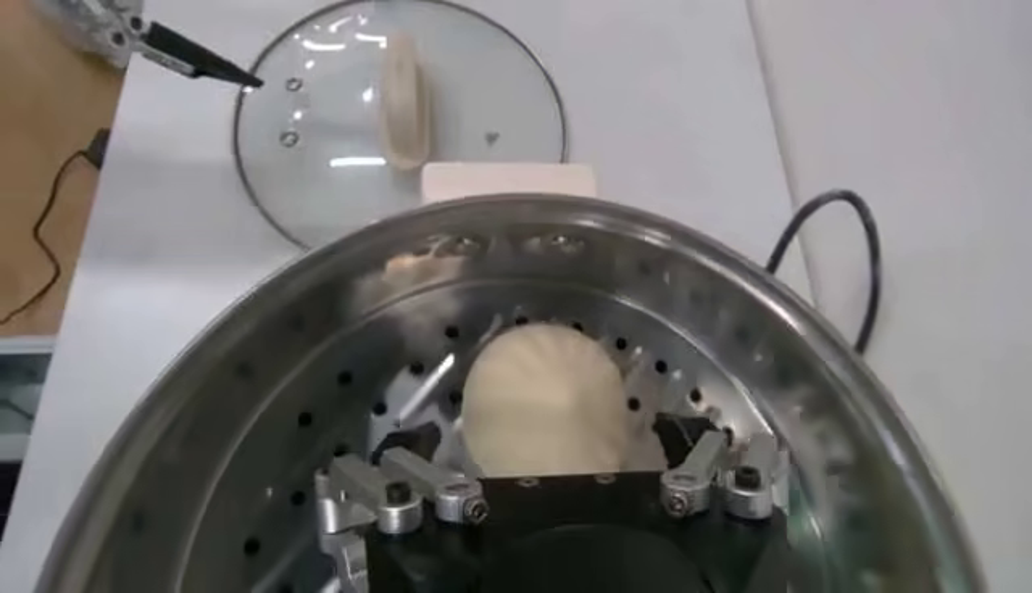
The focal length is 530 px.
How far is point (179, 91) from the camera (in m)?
0.451
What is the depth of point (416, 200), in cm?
43.4
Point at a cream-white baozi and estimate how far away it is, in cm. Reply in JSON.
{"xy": [544, 400], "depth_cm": 20.6}
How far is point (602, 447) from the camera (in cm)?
21.0
